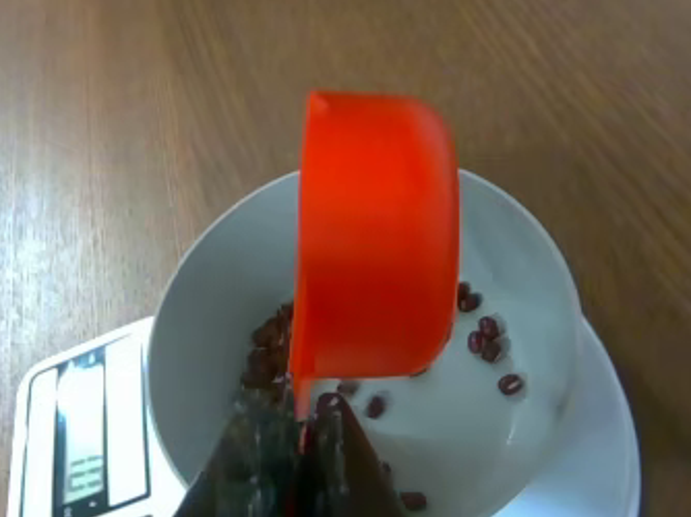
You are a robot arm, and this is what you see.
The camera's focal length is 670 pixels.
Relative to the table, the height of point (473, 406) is 44 millimetres.
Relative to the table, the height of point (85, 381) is 19 millimetres.
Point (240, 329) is 61 millimetres above the table.
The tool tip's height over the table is 159 millimetres.
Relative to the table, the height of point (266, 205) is 83 millimetres.
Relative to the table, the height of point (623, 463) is 40 millimetres.
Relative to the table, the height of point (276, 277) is 61 millimetres.
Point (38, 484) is 17 millimetres above the table.
